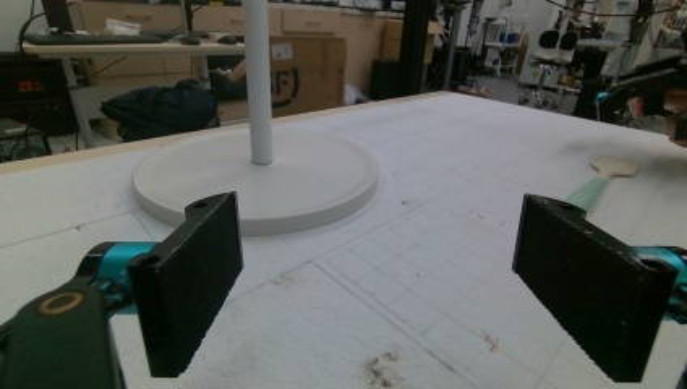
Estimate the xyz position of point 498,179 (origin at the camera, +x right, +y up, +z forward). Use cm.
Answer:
(15.1, 1.5, 34.4)

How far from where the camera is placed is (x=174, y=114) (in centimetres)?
106.3

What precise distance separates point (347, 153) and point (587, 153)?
1.009 feet

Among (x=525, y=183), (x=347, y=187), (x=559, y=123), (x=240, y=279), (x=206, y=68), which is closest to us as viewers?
(x=240, y=279)

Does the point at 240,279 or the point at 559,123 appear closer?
the point at 240,279

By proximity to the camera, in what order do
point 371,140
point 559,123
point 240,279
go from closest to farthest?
point 240,279 < point 371,140 < point 559,123

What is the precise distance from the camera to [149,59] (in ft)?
6.21

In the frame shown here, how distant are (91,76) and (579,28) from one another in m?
3.93

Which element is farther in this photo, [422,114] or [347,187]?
[422,114]

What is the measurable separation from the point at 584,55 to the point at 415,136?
12.142 ft

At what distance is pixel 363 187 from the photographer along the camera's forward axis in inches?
11.28

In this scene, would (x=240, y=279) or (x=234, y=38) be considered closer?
(x=240, y=279)

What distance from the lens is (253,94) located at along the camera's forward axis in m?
0.28

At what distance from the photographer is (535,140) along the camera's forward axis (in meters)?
0.47

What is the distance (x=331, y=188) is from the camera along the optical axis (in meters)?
0.28

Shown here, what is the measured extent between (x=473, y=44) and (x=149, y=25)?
320.6 cm

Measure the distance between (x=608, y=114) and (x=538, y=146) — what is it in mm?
79

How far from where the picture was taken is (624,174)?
371mm

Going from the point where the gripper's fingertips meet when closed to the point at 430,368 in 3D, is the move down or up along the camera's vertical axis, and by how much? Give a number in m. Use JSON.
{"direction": "down", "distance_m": 0.068}

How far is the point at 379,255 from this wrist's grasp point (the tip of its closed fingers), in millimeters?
114

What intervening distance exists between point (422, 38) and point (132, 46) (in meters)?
1.17

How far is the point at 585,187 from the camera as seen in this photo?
0.34 metres

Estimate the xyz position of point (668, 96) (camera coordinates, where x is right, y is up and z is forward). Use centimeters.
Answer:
(35.3, 10.7, 38.0)

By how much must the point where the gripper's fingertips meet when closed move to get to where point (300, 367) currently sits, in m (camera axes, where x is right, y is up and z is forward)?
(-0.028, -0.066, 0.035)

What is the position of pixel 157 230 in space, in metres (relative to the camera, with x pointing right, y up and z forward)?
(-0.124, -0.024, 0.233)

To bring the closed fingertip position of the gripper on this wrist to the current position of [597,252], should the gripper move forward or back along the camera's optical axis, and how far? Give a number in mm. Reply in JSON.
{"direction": "back", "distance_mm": 43}

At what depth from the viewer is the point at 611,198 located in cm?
31.6
